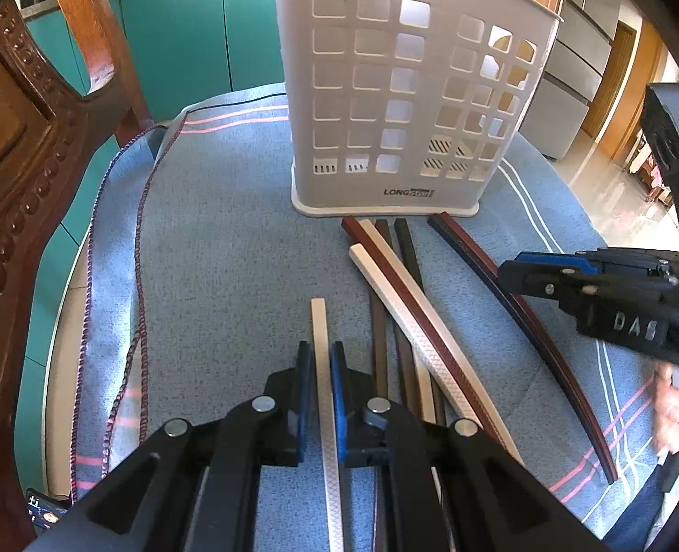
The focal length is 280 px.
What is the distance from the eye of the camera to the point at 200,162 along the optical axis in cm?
17.2

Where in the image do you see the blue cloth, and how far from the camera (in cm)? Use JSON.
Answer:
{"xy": [221, 261], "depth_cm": 13.7}

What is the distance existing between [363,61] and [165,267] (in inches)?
5.41

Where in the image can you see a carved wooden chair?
(19, 179)

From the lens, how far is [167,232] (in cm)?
13.8

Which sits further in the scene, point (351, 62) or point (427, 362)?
point (427, 362)

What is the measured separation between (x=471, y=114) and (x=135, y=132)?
0.817ft

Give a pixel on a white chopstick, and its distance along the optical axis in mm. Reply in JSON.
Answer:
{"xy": [324, 380], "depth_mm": 113}

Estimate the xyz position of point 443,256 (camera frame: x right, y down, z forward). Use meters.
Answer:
(0.062, -0.012, 0.160)

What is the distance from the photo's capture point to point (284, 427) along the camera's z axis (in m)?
0.070

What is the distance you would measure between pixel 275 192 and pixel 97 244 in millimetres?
125

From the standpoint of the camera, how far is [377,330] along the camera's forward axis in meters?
0.129

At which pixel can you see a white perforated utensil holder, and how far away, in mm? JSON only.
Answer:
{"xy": [404, 101], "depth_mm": 112}

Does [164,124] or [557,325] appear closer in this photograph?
[557,325]

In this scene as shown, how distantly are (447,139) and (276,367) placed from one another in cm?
14.3

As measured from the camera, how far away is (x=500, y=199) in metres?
0.193

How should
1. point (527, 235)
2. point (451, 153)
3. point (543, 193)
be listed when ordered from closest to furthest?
1. point (451, 153)
2. point (527, 235)
3. point (543, 193)

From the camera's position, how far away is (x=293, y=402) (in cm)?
7.9

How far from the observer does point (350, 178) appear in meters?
0.151

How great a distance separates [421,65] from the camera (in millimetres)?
95

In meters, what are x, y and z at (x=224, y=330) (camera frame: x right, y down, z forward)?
(-0.052, 0.025, 0.118)
